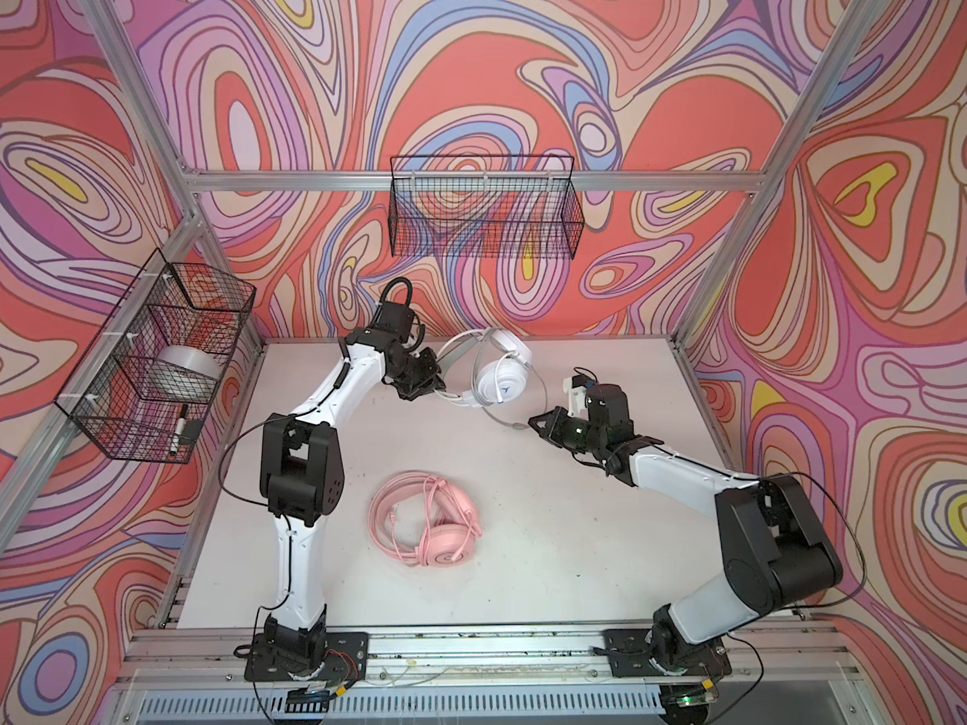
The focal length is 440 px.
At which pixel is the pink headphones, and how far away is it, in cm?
(452, 534), 79.4 cm
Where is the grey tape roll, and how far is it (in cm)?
(199, 362), 75.1 cm
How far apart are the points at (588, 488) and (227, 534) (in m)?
0.750
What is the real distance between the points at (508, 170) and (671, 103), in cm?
32.2
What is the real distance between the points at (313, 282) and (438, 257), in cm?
32.9
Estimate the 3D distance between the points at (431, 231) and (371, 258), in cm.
16.6
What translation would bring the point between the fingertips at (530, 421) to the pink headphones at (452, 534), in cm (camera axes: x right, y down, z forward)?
-16.3, 19.1, -13.2
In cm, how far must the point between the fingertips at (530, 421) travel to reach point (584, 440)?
14.6
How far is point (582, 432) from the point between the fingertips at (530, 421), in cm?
14.9
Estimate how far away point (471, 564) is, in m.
0.849
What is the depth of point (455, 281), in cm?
114.9
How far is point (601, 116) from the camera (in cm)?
87.3
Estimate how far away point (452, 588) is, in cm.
82.2
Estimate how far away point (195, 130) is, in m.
0.862
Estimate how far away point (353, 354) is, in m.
0.676
